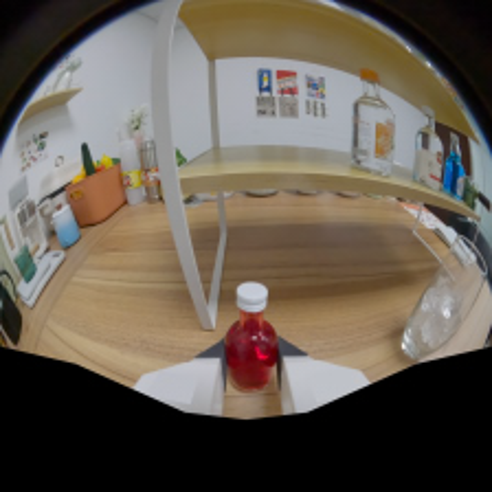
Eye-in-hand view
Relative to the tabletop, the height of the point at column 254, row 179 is 154mm.
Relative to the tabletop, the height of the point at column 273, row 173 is 157mm.
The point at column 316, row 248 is 0mm above the tabletop.
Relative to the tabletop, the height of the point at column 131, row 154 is 168mm.
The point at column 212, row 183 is 153mm above the tabletop.
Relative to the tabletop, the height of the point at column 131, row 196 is 31mm.
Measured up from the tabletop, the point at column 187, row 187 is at 152mm.
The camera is 181mm above the tabletop.
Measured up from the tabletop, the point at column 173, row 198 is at 146mm.
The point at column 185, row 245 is 112mm above the tabletop.
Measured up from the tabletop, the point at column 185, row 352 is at 0mm.
